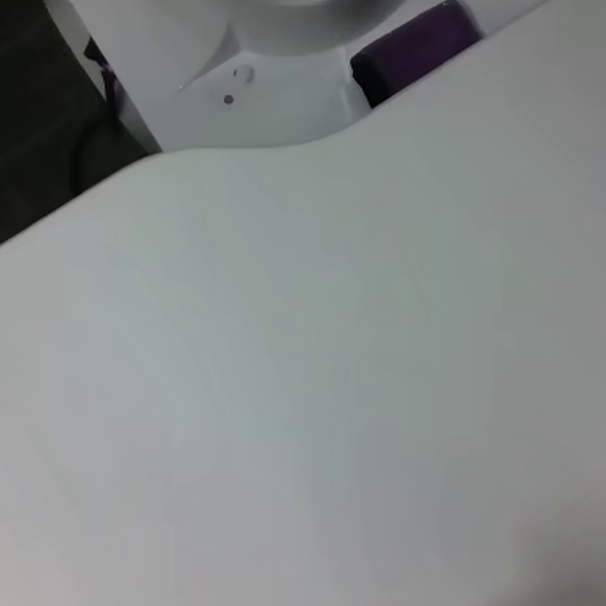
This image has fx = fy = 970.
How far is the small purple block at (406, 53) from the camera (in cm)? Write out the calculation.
Real size ≈ 10.1 cm
Edge pixels: (359, 83), (470, 15)
Size in pixels = sqrt((470 - 359)^2 + (83 - 15)^2) = 130 px
Distance = focal length * real size / size in pixels = 970 * 10.1 / 130 = 75.4 cm
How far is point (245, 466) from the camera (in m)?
0.261
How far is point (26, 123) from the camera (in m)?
1.096
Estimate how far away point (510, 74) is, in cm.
26.9
